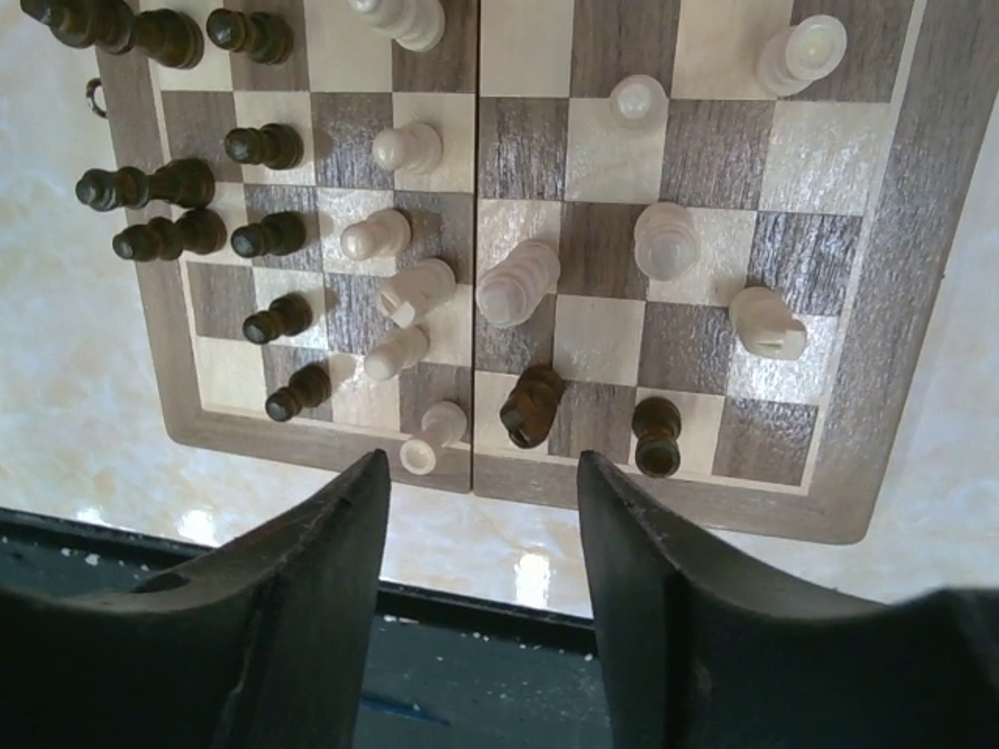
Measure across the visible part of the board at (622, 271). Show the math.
Real size ≈ 28.5 cm
Opposite edges: (139, 271), (942, 271)
Apparent size = 942 - 139 = 803 px
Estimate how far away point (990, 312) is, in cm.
20.2
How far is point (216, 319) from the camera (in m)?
0.245
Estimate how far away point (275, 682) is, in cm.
6.7
